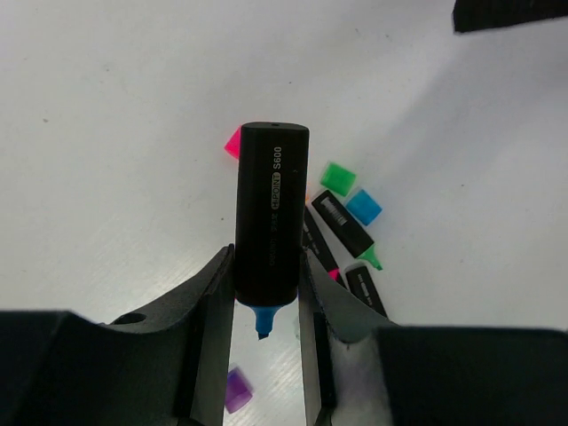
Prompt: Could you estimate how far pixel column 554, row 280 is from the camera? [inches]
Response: Approximately 15.2 in

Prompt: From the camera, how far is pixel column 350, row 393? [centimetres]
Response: Approximately 5.0 cm

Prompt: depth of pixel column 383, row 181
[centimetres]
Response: Approximately 38.0 cm

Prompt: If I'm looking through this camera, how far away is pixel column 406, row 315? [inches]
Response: Approximately 14.4 in

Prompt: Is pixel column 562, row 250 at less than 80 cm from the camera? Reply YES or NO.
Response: YES

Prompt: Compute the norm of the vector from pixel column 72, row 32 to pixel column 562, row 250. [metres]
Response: Approximately 0.592 m

